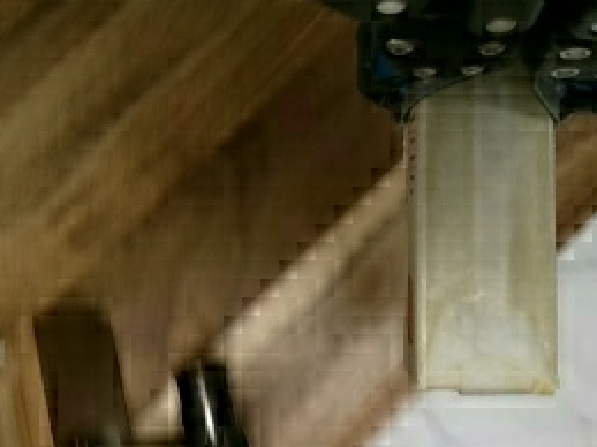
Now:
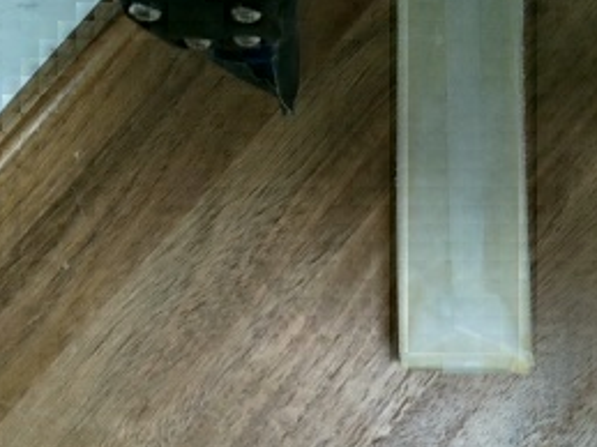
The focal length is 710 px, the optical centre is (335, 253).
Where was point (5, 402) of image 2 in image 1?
[66, 54]
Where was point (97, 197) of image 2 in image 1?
out of view
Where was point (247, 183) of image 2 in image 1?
out of view
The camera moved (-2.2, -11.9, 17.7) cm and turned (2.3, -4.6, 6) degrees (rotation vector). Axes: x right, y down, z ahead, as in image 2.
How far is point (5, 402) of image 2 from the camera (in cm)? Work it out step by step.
In image 1: (66, 54)
Lens distortion: small
With the camera's turn undone = (66, 54) rotated by (-2.3, 4.6, -6) degrees = (115, 114)
Shift in y = 114 - 402 = -288 px
Pixels from centre = 114 - 253 = -139 px
Depth = (focal length · move down - pixels from centre · move ahead) / shift = (710 · (-11.9) - (-139) · 17.7) / (-288) = (-8449 - (-2460.3)) / (-288) = -5988.7 / (-288) = 20.8 cm
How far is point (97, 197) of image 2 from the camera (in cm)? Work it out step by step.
In image 1: out of view, so can't triangulate
Depth ≈ 21.6 cm
